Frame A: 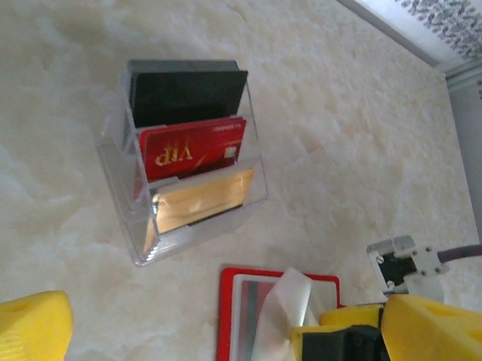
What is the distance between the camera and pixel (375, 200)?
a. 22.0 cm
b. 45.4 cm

b

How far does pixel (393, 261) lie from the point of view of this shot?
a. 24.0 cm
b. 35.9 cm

a

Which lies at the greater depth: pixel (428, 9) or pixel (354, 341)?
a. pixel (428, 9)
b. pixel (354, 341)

a

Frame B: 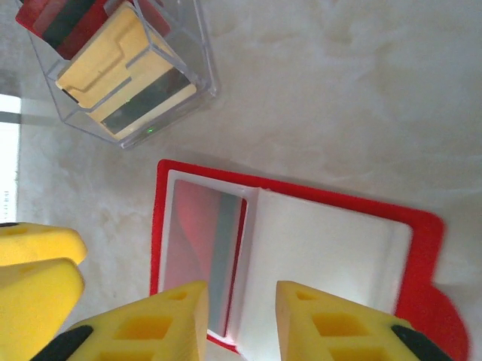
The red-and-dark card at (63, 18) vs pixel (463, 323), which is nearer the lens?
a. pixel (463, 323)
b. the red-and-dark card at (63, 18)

a

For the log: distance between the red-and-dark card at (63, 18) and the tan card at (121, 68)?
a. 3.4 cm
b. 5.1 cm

b

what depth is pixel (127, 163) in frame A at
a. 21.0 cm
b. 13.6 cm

a

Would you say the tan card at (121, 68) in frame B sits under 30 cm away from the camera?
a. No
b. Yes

b

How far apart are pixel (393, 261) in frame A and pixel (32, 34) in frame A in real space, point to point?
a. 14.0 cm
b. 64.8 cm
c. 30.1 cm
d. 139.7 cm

c

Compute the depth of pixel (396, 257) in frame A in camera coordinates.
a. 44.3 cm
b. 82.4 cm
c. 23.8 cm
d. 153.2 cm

c

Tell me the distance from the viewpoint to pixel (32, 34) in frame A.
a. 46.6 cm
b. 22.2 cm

b

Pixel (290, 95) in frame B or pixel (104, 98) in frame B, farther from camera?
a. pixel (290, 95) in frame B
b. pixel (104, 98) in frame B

b

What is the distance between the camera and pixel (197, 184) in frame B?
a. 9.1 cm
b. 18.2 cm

b

